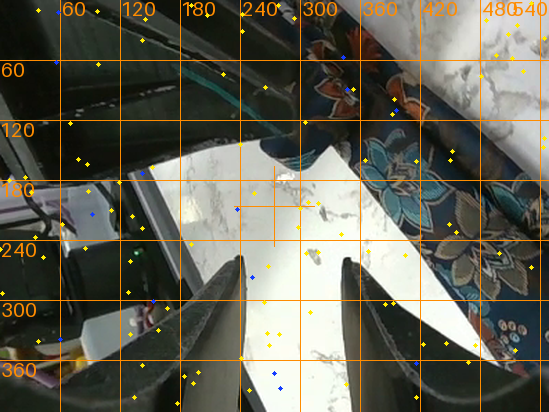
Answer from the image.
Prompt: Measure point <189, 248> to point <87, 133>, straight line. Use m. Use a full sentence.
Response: In the real scene, point <189, 248> and point <87, 133> are separated by 0.25 m, point to point.

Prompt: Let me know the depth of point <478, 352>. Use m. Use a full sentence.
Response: Along the camera's viewing axis, point <478, 352> is 0.18 m out.

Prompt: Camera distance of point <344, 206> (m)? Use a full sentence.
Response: Measured from the camera, point <344, 206> is 0.23 m away.

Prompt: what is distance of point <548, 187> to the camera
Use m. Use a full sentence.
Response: The camera sees point <548, 187> at a depth of 0.15 m.

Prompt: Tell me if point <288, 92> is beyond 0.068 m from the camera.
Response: Yep

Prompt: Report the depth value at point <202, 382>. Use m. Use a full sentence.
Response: From the look of it, point <202, 382> is 0.08 m from the camera.

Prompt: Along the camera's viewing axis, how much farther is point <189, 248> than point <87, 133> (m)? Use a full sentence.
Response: The extra depth of point <189, 248> over point <87, 133> is 0.24 m.

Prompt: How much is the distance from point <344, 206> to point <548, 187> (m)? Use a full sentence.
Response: The direct distance between point <344, 206> and point <548, 187> works out to 0.10 m.

